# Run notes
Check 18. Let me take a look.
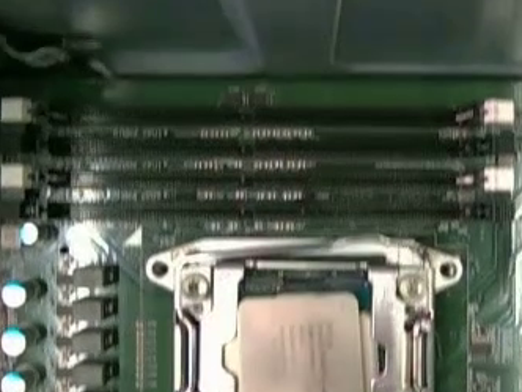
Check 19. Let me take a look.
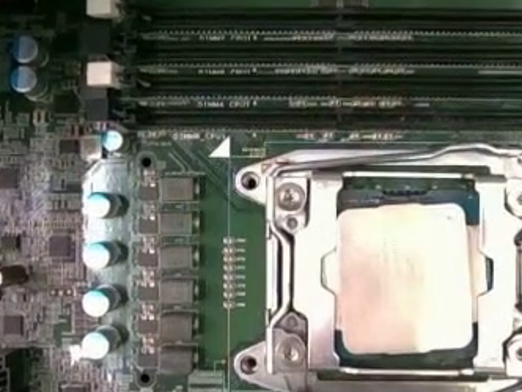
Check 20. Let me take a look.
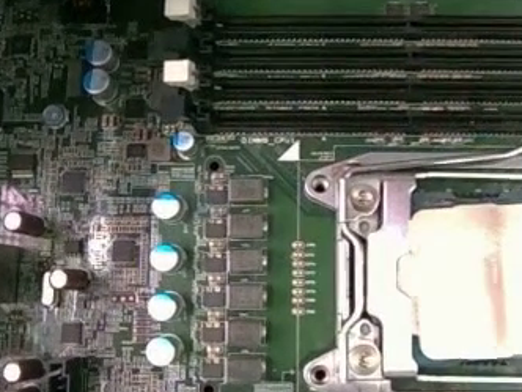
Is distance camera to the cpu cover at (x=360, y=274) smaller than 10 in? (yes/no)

yes

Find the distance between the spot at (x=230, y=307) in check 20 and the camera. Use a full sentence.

The spot at (x=230, y=307) in check 20 appears at a camera distance of 7.1 in.

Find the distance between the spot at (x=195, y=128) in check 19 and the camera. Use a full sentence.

The spot at (x=195, y=128) in check 19 lies at roughly 7.6 in from the camera.

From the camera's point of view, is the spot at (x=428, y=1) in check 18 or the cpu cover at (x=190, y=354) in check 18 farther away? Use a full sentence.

Between the cpu cover at (x=190, y=354) in check 18 and the spot at (x=428, y=1) in check 18, the object deeper in the scene is the cpu cover at (x=190, y=354) in check 18.

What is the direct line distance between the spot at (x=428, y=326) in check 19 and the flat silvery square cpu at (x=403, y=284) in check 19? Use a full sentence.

From the spot at (x=428, y=326) in check 19 to the flat silvery square cpu at (x=403, y=284) in check 19 it is 0.6 in.

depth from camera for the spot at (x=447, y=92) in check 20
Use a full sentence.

The spot at (x=447, y=92) in check 20 is at a depth of 7.3 in.

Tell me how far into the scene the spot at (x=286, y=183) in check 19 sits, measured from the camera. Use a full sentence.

From where the picture was taken, the spot at (x=286, y=183) in check 19 is about 7.4 in away.

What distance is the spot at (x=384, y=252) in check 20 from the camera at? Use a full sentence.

The spot at (x=384, y=252) in check 20 sits 7.0 in from the camera.

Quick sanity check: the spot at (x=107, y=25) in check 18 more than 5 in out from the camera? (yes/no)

yes

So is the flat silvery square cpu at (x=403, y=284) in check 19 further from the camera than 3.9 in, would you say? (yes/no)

yes

